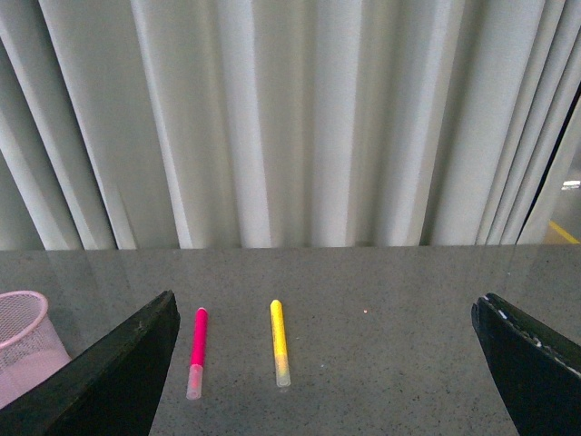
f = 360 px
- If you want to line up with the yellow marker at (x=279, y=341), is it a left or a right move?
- Left.
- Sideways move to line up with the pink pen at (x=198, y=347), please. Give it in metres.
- Left 0.12 metres.
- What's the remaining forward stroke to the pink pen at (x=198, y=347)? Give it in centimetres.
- 23 centimetres.
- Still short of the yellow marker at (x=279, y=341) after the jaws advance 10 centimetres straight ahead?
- Yes.
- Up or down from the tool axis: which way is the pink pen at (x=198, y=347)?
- Down.
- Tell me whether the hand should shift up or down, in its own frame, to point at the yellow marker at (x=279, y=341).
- Down.
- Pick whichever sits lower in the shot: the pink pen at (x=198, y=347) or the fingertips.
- The pink pen at (x=198, y=347).
